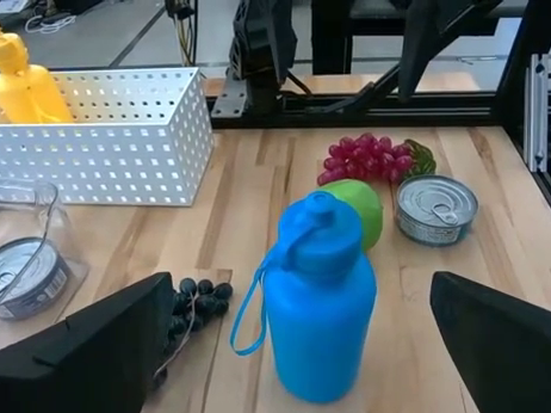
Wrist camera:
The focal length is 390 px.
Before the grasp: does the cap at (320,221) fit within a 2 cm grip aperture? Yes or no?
no
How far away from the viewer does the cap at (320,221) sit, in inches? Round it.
8
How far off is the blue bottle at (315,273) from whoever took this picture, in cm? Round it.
21
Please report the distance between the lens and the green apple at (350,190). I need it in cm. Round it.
38
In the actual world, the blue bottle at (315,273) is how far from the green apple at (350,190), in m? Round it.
0.19
